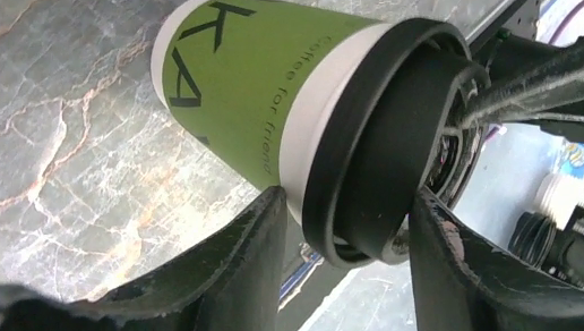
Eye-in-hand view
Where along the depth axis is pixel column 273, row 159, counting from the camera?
14.6 cm.
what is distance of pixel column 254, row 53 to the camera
15.8 cm.
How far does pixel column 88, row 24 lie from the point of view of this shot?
18.7 cm.
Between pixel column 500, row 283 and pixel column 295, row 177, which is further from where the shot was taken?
Pixel column 295, row 177.
